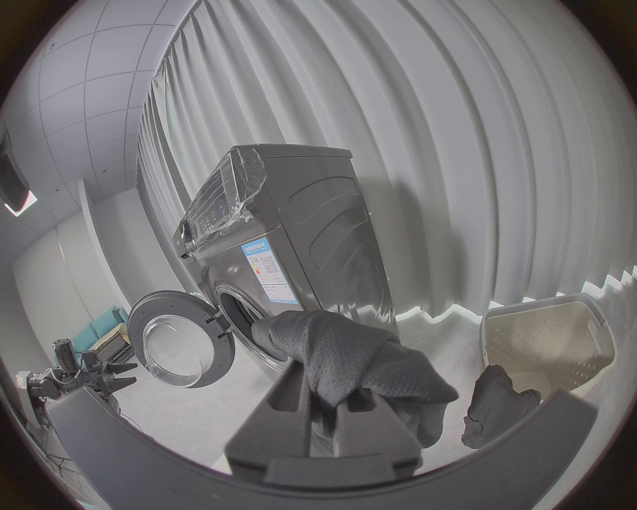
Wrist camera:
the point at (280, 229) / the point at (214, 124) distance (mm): 1202
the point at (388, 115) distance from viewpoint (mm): 472
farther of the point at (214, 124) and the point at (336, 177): point at (214, 124)
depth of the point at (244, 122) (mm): 805
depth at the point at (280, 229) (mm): 227
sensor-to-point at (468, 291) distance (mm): 622
